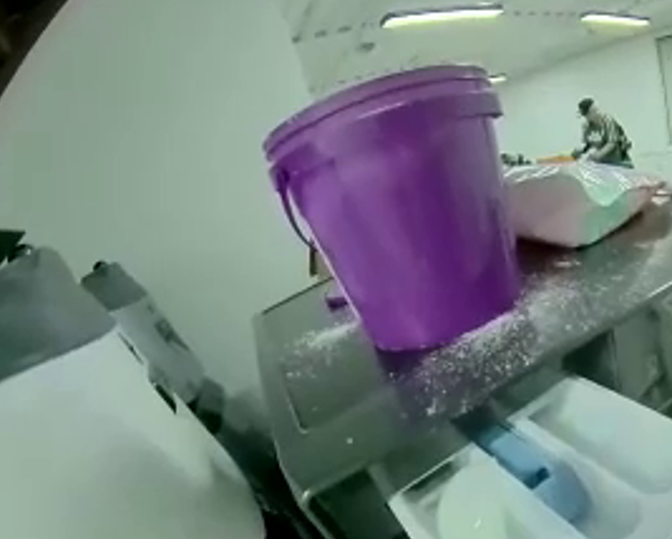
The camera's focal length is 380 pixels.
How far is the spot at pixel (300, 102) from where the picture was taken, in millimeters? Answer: I'd estimate 1640 millimeters.
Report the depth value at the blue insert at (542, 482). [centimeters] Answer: It's about 16.5 centimeters away.
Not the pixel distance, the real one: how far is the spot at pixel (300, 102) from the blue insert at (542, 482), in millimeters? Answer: The distance is about 1684 millimeters.
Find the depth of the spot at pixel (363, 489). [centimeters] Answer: It's roughly 17.5 centimeters from the lens.
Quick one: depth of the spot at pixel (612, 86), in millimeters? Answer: It's about 4382 millimeters away.
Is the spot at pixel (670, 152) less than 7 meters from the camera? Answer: yes
